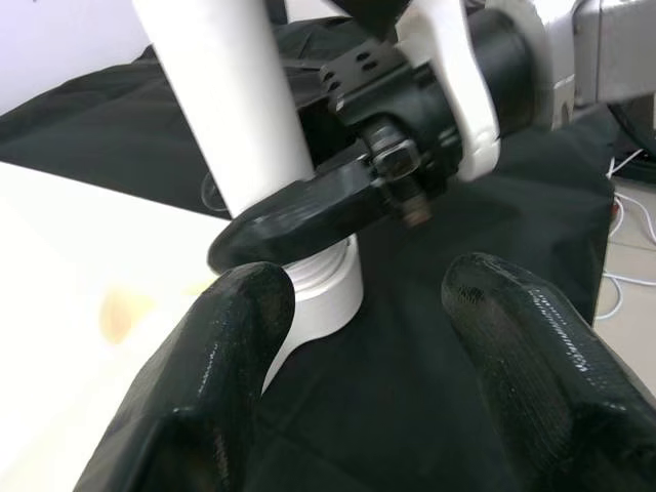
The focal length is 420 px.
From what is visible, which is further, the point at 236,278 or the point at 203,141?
the point at 203,141

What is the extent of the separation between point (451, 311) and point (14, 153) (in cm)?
47.4

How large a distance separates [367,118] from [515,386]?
0.096 metres

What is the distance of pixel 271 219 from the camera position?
143 millimetres

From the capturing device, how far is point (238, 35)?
0.133m

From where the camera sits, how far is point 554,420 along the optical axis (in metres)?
0.060

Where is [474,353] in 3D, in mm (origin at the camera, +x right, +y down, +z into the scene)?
(30, 23, 87)

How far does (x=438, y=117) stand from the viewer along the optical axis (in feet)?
0.440

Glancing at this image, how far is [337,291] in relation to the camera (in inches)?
7.67

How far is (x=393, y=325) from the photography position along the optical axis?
21.3 centimetres

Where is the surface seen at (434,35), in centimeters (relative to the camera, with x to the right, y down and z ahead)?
(3.2, -6.4, 12.6)

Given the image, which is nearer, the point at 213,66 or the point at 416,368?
the point at 213,66

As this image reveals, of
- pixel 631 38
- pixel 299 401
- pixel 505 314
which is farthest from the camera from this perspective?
pixel 299 401

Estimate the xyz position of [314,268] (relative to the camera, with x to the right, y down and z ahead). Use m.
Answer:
(-0.007, 0.010, 0.178)

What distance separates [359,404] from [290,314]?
103 millimetres

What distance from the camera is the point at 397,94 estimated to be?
135 mm

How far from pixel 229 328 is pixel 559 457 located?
5.4cm

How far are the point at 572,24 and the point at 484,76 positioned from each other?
3.2 cm

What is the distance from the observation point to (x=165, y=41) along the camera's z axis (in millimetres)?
134

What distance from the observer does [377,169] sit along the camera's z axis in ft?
0.444

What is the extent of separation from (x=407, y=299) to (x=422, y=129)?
110 millimetres

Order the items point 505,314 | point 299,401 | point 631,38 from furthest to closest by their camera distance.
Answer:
point 299,401
point 631,38
point 505,314

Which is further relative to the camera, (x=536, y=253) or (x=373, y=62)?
(x=536, y=253)
